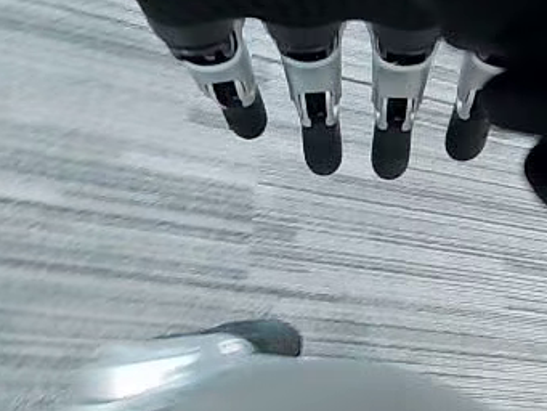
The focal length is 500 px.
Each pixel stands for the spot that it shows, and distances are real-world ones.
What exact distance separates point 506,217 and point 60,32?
595mm

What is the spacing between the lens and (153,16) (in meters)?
0.108

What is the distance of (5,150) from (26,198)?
0.056 meters

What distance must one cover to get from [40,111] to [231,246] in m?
0.247

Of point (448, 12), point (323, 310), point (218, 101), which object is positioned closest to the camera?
point (448, 12)

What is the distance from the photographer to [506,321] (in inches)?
24.34

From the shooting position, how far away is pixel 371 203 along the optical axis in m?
0.625

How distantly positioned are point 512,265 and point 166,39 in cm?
63.8

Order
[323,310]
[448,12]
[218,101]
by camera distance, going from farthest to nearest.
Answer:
[323,310]
[218,101]
[448,12]

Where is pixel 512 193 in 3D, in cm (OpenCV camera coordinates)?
(34.0, -1.9, 66.8)

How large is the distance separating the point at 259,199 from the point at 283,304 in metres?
0.127

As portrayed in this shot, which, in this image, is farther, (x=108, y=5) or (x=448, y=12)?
(x=108, y=5)

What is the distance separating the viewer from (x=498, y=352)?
605 millimetres

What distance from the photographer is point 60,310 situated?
558 mm

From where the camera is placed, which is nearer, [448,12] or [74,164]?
[448,12]

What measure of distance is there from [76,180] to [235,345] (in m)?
0.408

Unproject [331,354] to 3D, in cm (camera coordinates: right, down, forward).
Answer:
(6.8, 17.5, 57.5)

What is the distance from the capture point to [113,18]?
0.643 metres

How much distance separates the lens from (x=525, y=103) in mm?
64

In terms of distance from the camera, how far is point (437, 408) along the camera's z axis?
130 millimetres

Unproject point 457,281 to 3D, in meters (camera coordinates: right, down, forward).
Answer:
(0.242, 0.100, 0.620)

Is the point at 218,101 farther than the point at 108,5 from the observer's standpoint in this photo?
No

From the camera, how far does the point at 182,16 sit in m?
0.105
